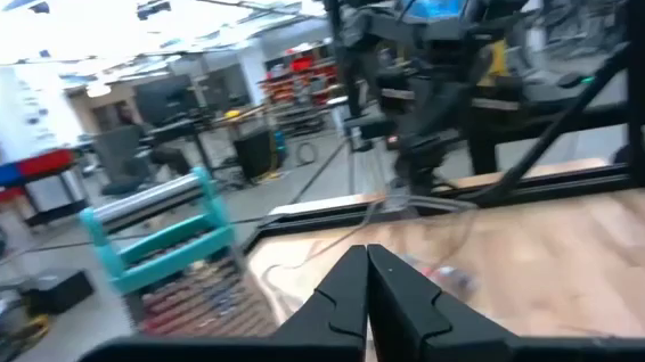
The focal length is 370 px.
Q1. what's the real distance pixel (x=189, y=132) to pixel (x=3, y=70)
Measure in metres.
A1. 2.46

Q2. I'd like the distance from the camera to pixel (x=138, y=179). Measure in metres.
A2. 4.18

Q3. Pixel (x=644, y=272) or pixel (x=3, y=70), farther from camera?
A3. pixel (x=3, y=70)

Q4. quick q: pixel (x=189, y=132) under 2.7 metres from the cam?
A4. no

